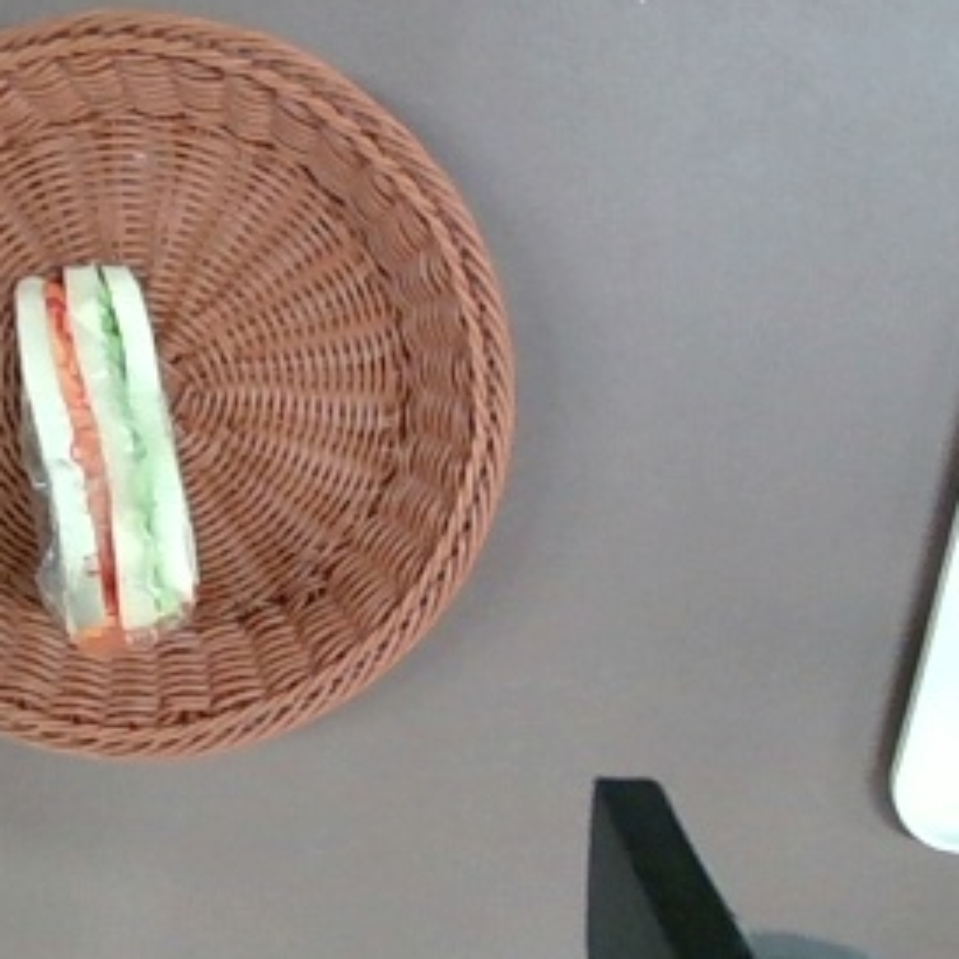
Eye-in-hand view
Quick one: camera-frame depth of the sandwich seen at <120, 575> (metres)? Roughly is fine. In this image, the depth of the sandwich seen at <120, 575> is roughly 0.49 m.
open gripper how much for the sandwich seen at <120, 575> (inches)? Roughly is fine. To fit around the sandwich seen at <120, 575>, the fingers should spread 2 in.
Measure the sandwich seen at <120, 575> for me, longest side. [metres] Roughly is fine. Tip to tip, the sandwich seen at <120, 575> measures about 0.15 m.
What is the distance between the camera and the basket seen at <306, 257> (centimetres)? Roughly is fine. Relative to the camera, the basket seen at <306, 257> sits at a depth of 56 cm.
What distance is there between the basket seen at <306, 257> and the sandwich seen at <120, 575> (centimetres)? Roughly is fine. The real-world distance between the basket seen at <306, 257> and the sandwich seen at <120, 575> is approximately 15 cm.
